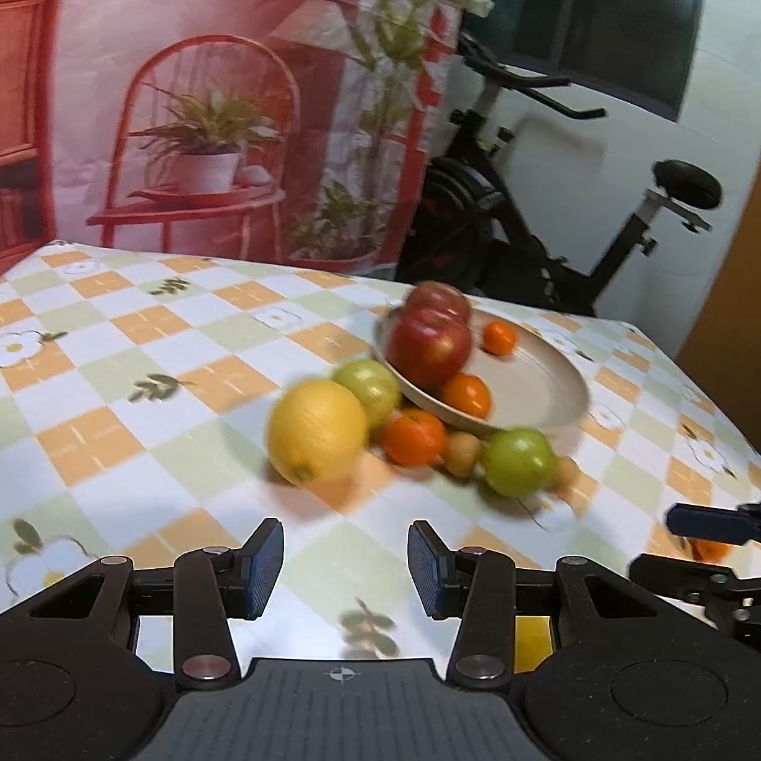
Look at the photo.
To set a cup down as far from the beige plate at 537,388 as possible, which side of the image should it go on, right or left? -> Left
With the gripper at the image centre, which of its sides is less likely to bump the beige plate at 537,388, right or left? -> Left
